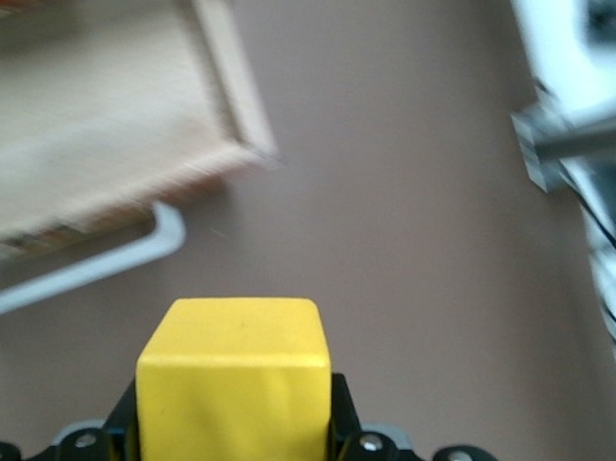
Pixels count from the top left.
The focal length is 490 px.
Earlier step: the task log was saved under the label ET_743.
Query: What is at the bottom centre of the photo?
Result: A yellow block
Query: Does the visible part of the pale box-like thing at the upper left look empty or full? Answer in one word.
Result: Empty
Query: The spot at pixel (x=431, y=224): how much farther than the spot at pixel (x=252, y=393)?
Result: roughly 43.1cm
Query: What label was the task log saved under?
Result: ET_743
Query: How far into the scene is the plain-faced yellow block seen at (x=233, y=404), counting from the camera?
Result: roughly 12.5cm
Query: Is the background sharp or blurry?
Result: Blurry
